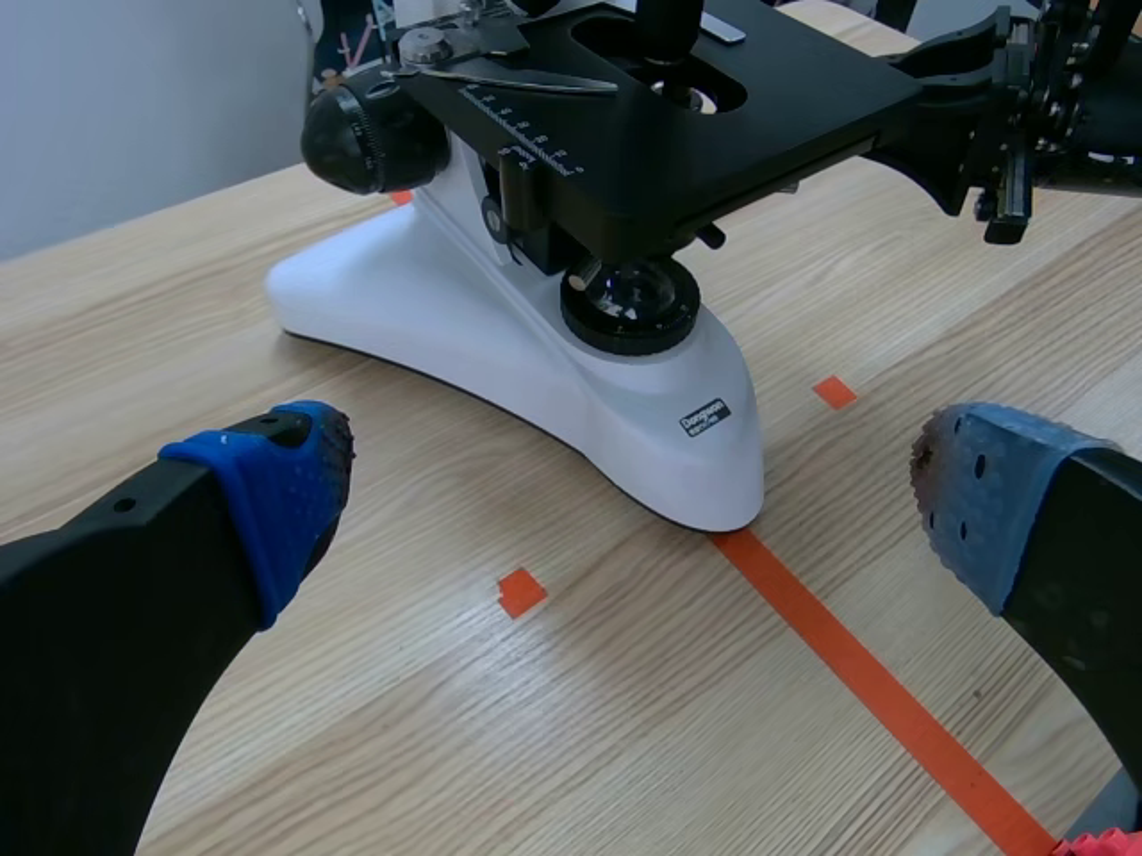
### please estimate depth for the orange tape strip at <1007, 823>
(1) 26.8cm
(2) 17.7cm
(1)

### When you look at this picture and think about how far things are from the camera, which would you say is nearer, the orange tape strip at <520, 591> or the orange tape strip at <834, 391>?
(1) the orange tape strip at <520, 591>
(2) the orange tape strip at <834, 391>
(1)

